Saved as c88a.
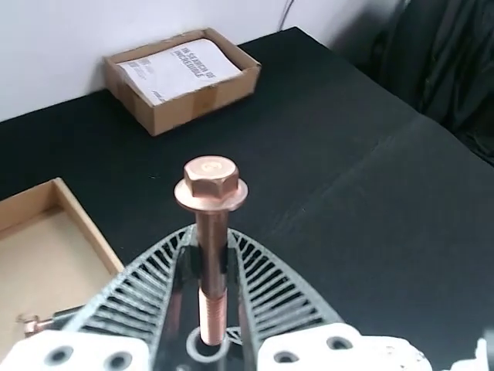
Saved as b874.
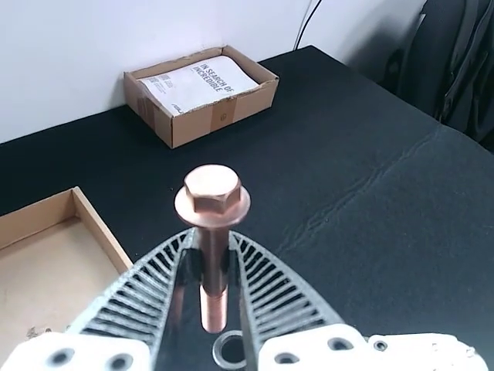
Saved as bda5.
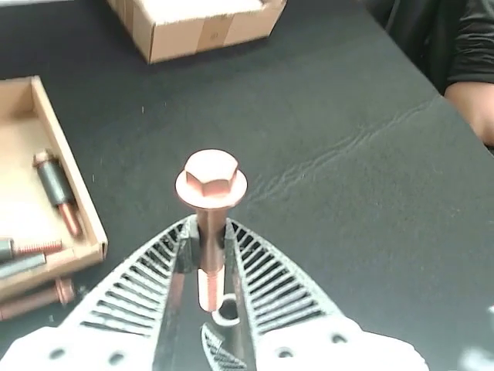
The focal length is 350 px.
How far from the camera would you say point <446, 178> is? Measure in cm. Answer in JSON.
{"estimate_cm": 50.1}
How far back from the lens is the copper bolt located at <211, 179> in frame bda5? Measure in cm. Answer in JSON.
{"estimate_cm": 10.4}
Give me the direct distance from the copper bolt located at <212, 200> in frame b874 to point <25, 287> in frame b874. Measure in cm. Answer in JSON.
{"estimate_cm": 36.1}
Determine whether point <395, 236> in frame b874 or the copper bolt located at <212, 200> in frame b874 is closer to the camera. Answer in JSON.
{"estimate": "copper bolt located at <212, 200> in frame b874"}
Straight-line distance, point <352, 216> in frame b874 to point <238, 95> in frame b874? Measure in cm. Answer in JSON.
{"estimate_cm": 28.6}
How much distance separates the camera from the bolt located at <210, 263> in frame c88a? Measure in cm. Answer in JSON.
{"estimate_cm": 12.2}
